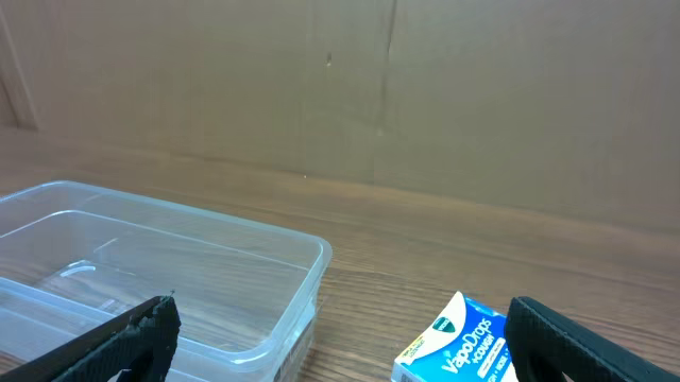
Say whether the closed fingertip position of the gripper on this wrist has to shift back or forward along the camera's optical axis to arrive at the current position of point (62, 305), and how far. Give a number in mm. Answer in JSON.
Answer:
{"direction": "forward", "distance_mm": 124}

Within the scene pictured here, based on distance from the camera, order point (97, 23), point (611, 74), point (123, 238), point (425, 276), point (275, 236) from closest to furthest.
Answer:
point (275, 236)
point (123, 238)
point (425, 276)
point (611, 74)
point (97, 23)

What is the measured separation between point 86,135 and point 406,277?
80.7 cm

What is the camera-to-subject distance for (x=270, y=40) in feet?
1.989

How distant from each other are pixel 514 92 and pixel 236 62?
483 mm

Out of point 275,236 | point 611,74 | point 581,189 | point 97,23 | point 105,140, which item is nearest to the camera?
point 275,236

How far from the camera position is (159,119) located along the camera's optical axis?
72.7cm

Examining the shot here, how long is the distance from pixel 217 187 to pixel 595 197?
63.4 cm

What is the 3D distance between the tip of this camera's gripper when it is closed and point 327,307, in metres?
0.277

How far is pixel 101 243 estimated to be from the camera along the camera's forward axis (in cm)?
37.8

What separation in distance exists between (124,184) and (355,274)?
447mm

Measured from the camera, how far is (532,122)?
0.544 metres

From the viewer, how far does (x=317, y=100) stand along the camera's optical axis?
62.4cm

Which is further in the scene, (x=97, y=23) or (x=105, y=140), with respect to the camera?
(x=105, y=140)

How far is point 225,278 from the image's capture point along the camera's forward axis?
1.133 feet

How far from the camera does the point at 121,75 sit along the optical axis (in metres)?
0.712

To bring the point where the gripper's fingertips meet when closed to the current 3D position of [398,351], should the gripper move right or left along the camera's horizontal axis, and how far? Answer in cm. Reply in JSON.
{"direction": "right", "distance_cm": 5.7}

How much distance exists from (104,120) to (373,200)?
0.635 meters

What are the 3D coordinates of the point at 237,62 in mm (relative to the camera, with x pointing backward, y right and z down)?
(-636, -184, -236)

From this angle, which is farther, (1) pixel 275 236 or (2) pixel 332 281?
(2) pixel 332 281

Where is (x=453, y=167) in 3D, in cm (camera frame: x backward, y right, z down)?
(-60.3, 20.3, -3.9)

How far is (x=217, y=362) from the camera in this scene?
0.597 feet

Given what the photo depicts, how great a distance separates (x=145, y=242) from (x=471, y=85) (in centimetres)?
50.8

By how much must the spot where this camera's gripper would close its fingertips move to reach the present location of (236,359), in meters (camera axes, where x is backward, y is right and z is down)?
(-0.088, -0.053, 0.056)

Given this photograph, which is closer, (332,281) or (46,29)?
(332,281)

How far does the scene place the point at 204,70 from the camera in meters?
0.659

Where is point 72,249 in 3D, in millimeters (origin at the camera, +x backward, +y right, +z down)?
(-390, -302, 69)
